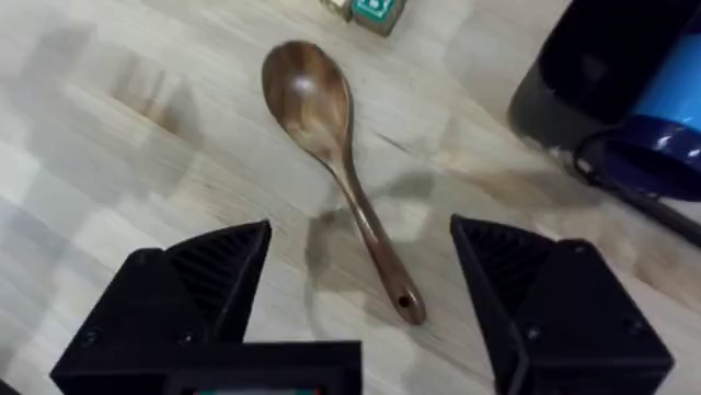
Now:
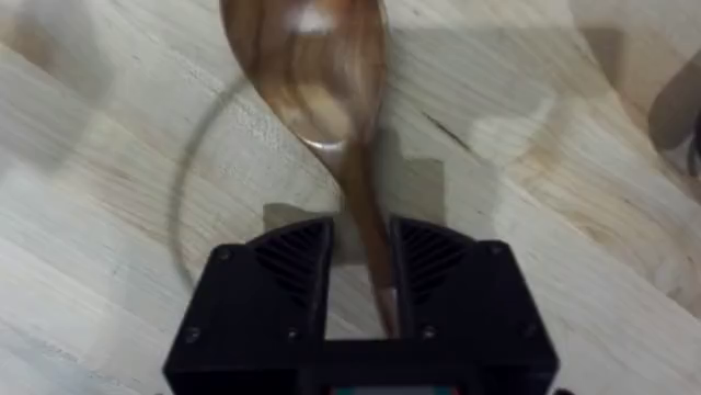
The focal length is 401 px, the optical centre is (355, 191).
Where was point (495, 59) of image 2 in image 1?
[410, 99]
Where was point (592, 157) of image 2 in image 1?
[479, 146]
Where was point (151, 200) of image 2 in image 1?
[225, 199]
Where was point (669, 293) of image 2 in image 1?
[556, 230]
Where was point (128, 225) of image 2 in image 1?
[212, 216]
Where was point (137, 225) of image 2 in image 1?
[217, 215]
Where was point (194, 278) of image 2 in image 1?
hidden
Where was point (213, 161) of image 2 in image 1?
[259, 173]
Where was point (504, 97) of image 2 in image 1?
[419, 118]
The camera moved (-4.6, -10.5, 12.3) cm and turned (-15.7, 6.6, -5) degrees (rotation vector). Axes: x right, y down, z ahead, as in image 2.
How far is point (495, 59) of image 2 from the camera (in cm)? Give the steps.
Match in image 1: (410, 99)
Lens distortion: small
With the camera's turn undone = (410, 99) rotated by (15.7, -6.6, 5) degrees = (380, -22)
Disparity in x = 380 - 495 = -115 px
Pixels from centre = 380 - 355 = 25 px
Depth = (focal length × move right - pixels from centre × move ahead) / disparity = (401 × (-4.6) - 25 × 12.3) / (-115) = (-1844.6 - 307.5) / (-115) = -2152.1 / (-115) = 18.7 cm
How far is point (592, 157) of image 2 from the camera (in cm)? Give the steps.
Match in image 1: (479, 146)
Lens distortion: small
With the camera's turn undone = (479, 146) rotated by (15.7, -6.6, 5) degrees = (445, 41)
Disparity in x = 445 - 592 = -147 px
Pixels from centre = 445 - 355 = 90 px
Depth = (focal length × move right - pixels from centre × move ahead) / disparity = (401 × (-4.6) - 90 × 12.3) / (-147) = (-1844.6 - 1107) / (-147) = -2951.6 / (-147) = 20.1 cm
